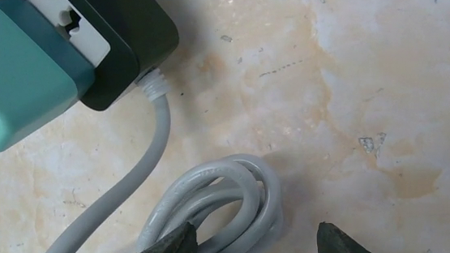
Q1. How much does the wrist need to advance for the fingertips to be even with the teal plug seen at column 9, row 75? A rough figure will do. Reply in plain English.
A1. Around 23 millimeters to go.

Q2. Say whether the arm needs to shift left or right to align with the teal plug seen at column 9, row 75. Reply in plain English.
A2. Left, that's it.

